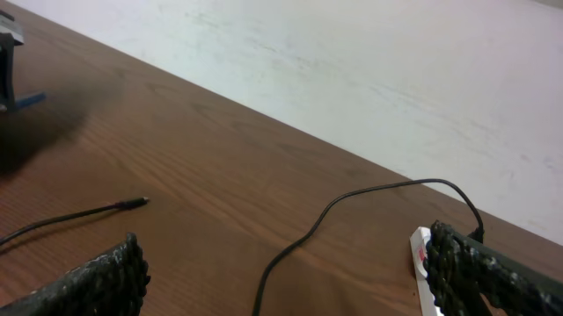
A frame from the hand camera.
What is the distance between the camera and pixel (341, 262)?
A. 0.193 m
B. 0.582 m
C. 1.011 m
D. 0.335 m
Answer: D
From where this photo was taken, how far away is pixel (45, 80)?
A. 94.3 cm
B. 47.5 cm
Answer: B
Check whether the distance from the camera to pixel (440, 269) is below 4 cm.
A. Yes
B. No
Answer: B
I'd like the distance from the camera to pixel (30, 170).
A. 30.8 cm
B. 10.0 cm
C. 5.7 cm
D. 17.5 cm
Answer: A
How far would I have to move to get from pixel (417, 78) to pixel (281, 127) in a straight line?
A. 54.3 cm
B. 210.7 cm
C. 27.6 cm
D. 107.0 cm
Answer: C
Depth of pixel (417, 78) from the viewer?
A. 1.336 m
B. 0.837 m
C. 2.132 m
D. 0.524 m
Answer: D
